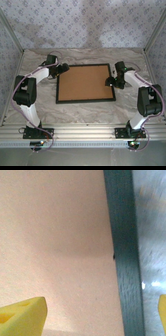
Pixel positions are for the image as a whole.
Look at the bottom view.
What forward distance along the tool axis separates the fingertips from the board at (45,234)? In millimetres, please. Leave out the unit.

67

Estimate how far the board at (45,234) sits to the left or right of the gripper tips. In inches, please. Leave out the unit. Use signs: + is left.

2.2

